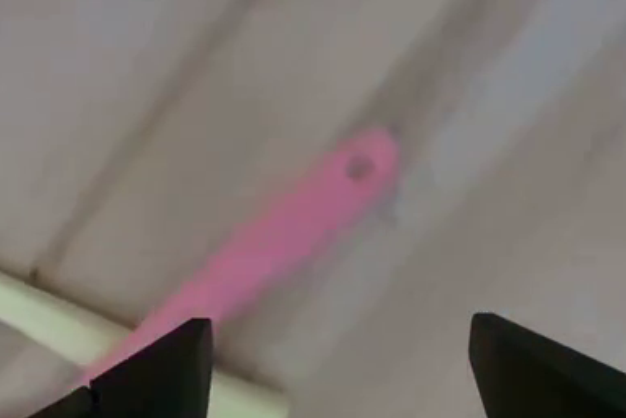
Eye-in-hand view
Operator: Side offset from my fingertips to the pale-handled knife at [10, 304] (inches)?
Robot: left: 3.7in
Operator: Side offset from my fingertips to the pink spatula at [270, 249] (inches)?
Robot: left: 0.6in
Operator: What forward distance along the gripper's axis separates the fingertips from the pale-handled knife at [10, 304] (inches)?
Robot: approx. 1.8in
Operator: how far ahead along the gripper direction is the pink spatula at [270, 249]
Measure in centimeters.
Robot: approx. 5.5cm
